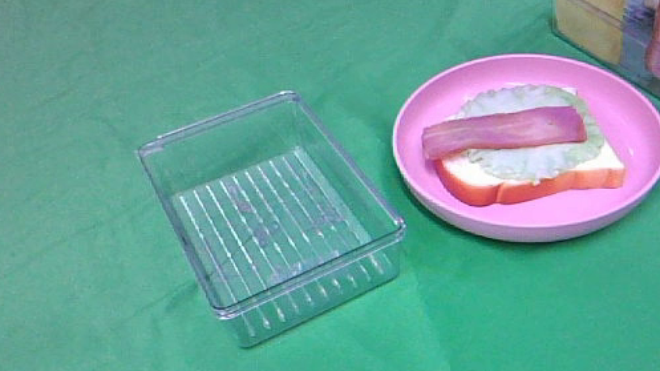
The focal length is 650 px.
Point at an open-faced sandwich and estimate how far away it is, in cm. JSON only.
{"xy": [521, 142], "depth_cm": 50.6}
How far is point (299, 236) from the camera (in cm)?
49.5
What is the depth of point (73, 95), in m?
0.635
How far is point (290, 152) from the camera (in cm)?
55.9
